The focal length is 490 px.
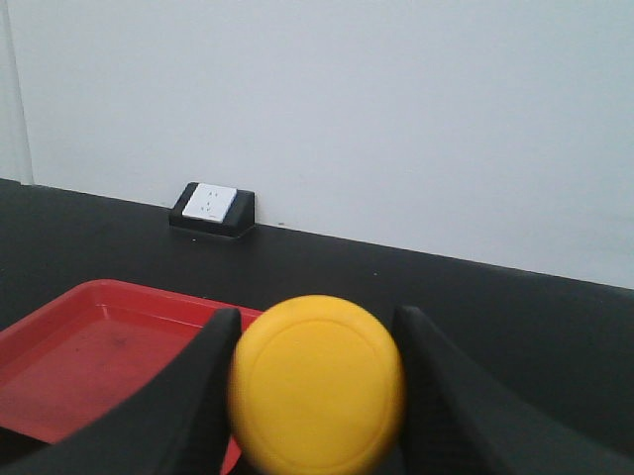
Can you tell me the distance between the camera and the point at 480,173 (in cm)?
85.2

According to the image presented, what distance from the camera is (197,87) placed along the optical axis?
962mm

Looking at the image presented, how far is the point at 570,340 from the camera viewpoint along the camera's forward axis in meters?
0.684

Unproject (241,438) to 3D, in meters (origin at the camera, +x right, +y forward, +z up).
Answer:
(-0.015, 0.101, -0.045)

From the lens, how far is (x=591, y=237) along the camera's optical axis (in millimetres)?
833

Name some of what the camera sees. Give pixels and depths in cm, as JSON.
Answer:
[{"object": "yellow-capped switch", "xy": [317, 387], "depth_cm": 9.9}]

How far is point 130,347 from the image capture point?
606mm

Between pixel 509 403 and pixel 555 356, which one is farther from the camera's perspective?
pixel 555 356

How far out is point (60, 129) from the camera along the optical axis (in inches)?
43.34

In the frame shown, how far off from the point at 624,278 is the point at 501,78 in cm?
40.2

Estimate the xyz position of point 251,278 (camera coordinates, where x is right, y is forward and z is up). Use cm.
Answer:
(-10.5, 79.5, -9.3)

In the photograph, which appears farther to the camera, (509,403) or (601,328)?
(601,328)

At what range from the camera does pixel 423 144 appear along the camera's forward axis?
2.838 ft

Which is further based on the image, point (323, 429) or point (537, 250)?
point (537, 250)

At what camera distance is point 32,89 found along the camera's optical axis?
1086 millimetres

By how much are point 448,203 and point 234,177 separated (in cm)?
42.8

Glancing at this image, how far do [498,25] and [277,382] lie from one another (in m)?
0.801

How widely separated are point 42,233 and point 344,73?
24.77 inches
